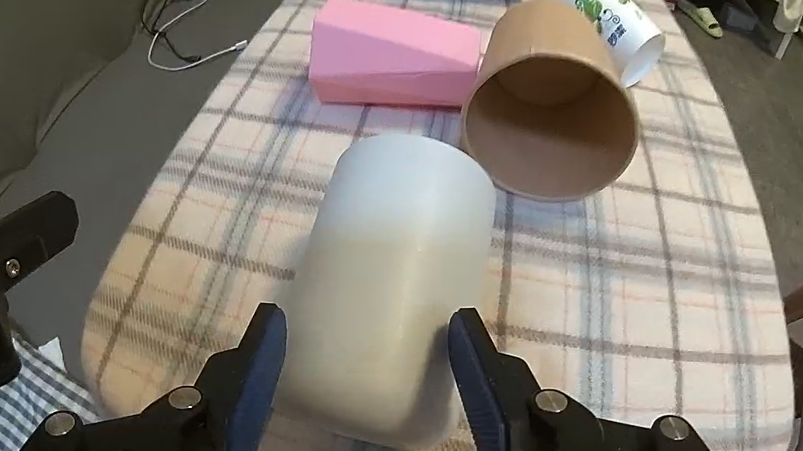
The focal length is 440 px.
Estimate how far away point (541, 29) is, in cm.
18.5
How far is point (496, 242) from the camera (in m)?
0.21
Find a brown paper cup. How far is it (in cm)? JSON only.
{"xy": [550, 123], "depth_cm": 24.9}
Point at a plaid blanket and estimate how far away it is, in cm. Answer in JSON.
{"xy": [636, 298], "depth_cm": 18.1}
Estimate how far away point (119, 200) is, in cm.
51.1
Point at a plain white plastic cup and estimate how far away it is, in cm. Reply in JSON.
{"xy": [397, 250], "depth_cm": 13.2}
